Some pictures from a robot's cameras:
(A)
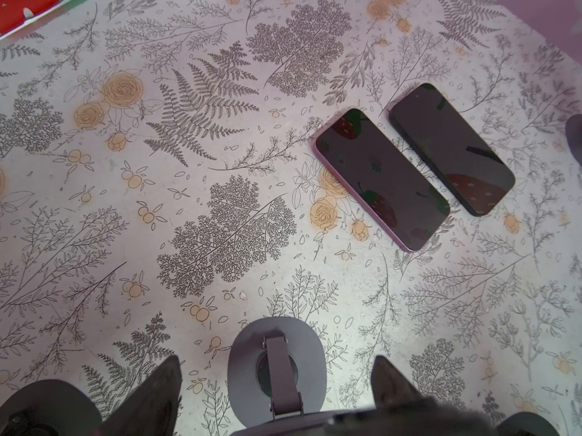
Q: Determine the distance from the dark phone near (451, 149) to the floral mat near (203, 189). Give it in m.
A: 0.258 m
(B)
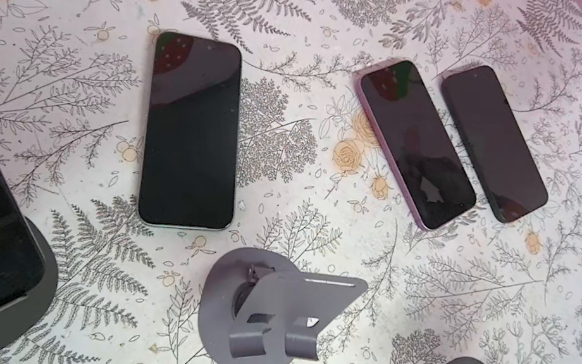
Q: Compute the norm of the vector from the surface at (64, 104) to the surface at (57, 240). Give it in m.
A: 0.090 m
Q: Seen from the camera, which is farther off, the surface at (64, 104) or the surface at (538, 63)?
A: The surface at (538, 63)
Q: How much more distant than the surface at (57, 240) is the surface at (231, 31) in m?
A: 0.078 m
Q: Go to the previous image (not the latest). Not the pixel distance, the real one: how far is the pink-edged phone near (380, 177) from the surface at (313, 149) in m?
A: 0.071 m
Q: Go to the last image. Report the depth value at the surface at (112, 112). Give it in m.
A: 0.309 m
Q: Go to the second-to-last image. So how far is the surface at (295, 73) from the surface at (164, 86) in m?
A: 0.138 m
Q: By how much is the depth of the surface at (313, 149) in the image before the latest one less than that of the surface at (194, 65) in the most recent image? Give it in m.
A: 0.074 m
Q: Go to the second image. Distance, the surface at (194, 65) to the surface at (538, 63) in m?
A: 0.383 m
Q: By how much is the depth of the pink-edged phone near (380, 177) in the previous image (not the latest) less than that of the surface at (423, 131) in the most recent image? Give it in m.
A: 0.142 m
